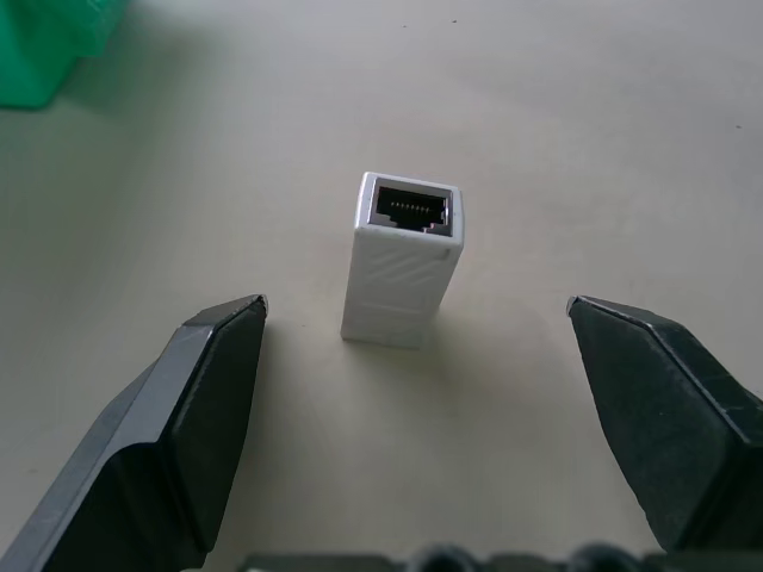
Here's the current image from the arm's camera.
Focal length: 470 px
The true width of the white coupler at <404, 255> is 2 cm.
